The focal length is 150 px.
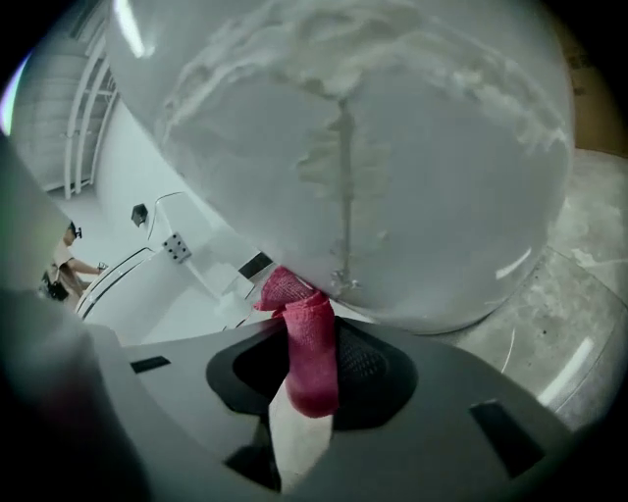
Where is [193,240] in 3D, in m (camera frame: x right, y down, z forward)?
(-0.493, -0.026, 0.512)

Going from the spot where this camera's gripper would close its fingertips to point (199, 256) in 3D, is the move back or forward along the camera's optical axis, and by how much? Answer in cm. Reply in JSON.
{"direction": "forward", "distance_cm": 42.8}

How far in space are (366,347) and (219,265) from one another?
0.759 metres

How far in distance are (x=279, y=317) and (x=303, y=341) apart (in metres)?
0.023

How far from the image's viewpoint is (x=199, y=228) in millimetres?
555

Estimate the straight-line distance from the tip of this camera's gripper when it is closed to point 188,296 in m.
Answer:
0.626

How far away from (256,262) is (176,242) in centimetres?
53.4

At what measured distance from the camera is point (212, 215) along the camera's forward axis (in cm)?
79.4

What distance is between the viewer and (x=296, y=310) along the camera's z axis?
0.083m

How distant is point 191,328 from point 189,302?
0.337 feet

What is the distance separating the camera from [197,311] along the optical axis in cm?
47.6

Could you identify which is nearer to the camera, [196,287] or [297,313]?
[297,313]

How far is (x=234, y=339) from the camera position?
0.062 meters

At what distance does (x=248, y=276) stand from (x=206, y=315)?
0.446 meters

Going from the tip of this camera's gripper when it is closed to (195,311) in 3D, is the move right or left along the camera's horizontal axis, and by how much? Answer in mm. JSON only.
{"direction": "left", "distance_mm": 460}

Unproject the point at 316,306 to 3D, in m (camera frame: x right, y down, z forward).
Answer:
(0.001, 0.034, 0.082)

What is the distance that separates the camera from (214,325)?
0.495 meters

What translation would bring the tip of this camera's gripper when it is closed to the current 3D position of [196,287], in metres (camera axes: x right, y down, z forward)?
(-0.477, 0.114, 0.403)

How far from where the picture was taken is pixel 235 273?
697 mm

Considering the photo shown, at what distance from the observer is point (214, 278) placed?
1.927ft

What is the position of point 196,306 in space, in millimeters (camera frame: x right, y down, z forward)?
(-469, 236, 481)

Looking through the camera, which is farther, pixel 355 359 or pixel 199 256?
pixel 199 256

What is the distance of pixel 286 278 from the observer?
3.45 inches

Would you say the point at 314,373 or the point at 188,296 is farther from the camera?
the point at 188,296
